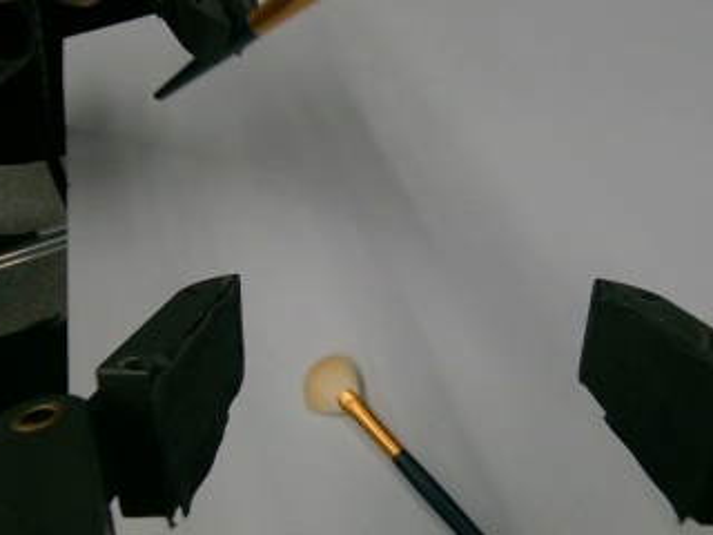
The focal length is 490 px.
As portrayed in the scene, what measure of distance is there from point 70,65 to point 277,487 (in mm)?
396

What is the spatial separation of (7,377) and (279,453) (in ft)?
0.902

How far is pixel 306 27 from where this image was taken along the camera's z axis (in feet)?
1.331

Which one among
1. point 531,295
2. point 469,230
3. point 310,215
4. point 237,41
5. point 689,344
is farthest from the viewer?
point 310,215

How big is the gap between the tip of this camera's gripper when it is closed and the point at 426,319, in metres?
0.126

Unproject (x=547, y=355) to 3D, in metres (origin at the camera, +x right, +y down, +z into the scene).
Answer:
(0.086, 0.040, 0.216)

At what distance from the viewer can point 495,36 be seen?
36.8 centimetres

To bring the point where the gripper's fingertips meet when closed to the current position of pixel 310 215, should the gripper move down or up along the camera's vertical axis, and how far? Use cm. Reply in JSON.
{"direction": "up", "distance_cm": 3.7}

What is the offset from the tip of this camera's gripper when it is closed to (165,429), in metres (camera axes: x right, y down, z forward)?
(-0.037, 0.016, -0.046)

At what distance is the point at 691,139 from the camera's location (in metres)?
0.282

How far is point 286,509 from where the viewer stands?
7.63 inches

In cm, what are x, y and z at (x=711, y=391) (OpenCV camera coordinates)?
(5.0, 1.7, 6.6)

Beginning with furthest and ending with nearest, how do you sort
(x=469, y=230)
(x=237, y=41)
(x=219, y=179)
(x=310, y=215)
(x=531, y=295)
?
(x=219, y=179), (x=310, y=215), (x=469, y=230), (x=531, y=295), (x=237, y=41)

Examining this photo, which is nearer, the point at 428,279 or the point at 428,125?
the point at 428,279

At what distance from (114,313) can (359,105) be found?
0.206 meters

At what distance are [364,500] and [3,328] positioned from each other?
3.494 feet

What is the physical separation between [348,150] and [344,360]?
0.151 metres

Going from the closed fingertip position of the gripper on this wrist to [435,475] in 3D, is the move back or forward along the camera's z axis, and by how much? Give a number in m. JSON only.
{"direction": "forward", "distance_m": 0.081}

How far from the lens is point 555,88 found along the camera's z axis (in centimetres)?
32.4

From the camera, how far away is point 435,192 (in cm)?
28.3

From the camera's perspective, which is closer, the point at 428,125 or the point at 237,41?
the point at 237,41

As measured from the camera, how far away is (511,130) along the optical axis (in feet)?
1.003

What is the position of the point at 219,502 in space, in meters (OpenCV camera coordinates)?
(-0.056, 0.097, 0.199)

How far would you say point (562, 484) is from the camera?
0.608 ft

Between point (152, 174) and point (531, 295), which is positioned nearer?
point (531, 295)

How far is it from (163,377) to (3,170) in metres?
1.493

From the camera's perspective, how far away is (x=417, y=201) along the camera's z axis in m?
0.280
